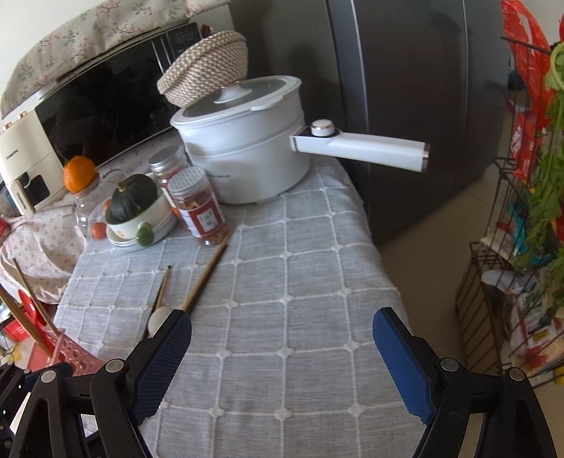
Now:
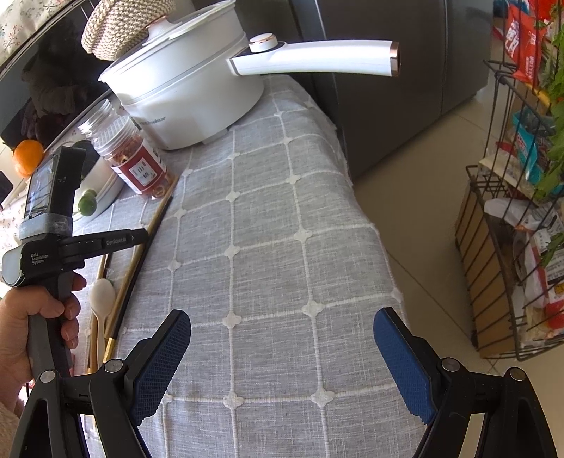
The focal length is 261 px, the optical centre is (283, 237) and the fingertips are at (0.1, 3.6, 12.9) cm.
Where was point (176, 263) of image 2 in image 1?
[233, 303]
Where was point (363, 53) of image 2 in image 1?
[402, 152]
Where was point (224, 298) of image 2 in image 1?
[279, 334]
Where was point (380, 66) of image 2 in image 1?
[413, 163]
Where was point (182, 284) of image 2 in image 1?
[240, 320]
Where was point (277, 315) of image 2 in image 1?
[324, 350]
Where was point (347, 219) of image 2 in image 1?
[379, 283]
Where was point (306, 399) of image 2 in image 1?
[344, 411]
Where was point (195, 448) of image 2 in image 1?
[242, 454]
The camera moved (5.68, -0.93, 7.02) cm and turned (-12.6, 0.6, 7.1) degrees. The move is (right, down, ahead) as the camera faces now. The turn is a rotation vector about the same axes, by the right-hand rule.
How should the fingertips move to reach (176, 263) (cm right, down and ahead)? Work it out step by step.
Match in image 1: (233, 303)
Lens distortion: too large to triangulate
Depth by eye ≈ 26.8 cm
Right of the camera ≈ -11.7 cm
Down from the camera ≈ 2.9 cm
From the fingertips = (right, down, depth) - fingertips = (-11.7, 2.9, 26.8) - (0.1, 3.6, 12.9) = (-11.8, -0.7, 13.9) cm
If I closed now, would that point be between the fingertips? no
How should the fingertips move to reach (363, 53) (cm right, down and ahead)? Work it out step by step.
Match in image 1: (402, 152)
Lens distortion: noticeable, but triangulation still works here
With the camera's turn undone = (402, 152) rotated by (12.6, -0.6, -7.1) degrees = (395, 67)
Shift in x = 395 - 363 = 32 px
Pixels from centre = 395 - 283 = 112 px
Depth = (focal length × move right - pixels from centre × move ahead) / shift = (261 × 5.68 - 112 × 7.02) / 32 = (1482.48 - 786.24) / 32 = 696.24 / 32 = 21.8 cm
Right of the camera ≈ 8.6 cm
Down from the camera ≈ -19.7 cm
From the fingertips = (right, down, depth) - fingertips = (8.6, -19.7, 21.8) - (0.1, 3.6, 12.9) = (8.5, -23.3, 8.9) cm
If I closed now, would that point be between the fingertips? no
